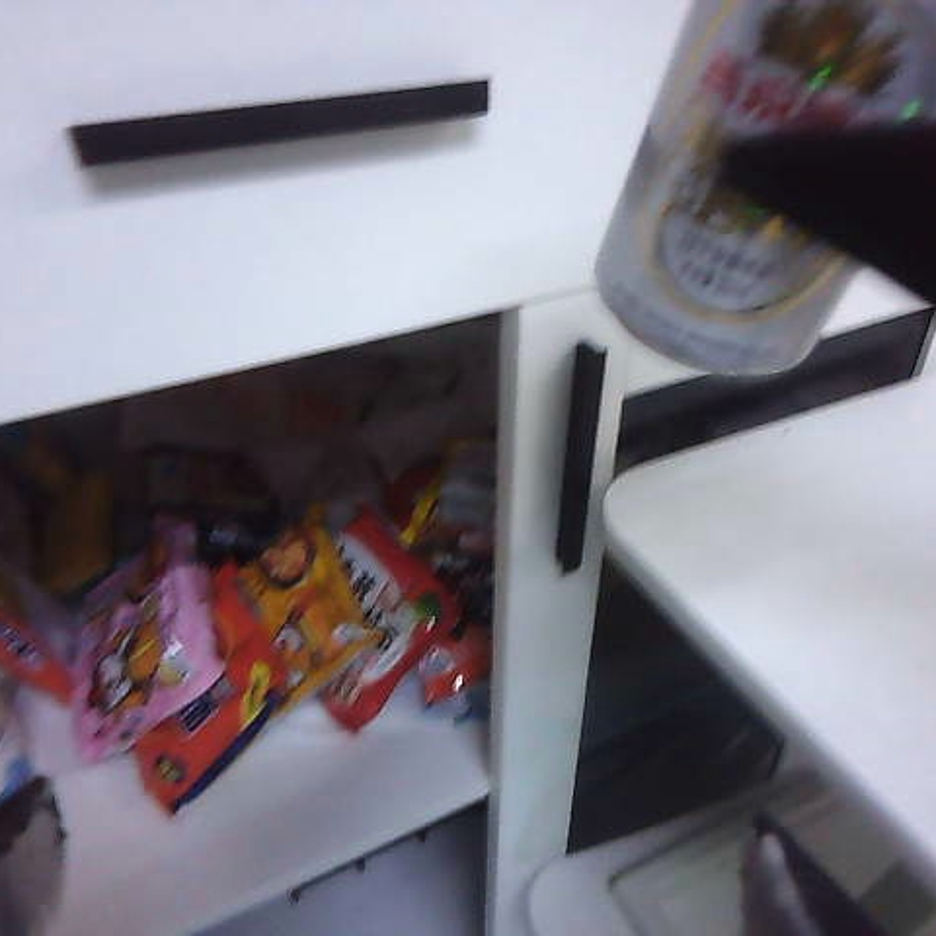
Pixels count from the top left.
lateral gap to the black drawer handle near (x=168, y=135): left: 9.1 centimetres
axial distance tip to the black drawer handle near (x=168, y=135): 23.9 centimetres
